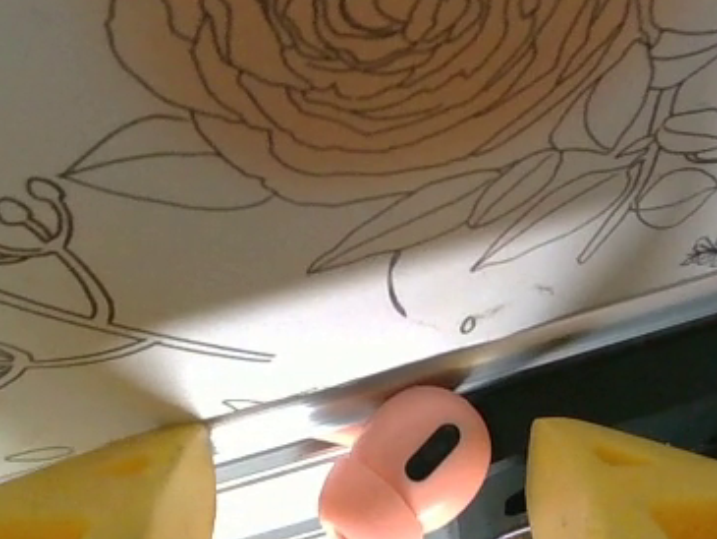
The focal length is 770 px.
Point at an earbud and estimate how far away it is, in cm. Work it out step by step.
Location: (417, 467)
Opposite edges: (360, 433), (449, 522)
Apparent size = sqrt((449 - 360)**2 + (522 - 433)**2) = 126 px
Actual size ~ 1.5 cm
Distance = focal length * actual size / apparent size = 770 * 1.5 / 126 = 9.2 cm
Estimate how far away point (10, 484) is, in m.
0.074
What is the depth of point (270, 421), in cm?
9.3
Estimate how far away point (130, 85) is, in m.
0.052
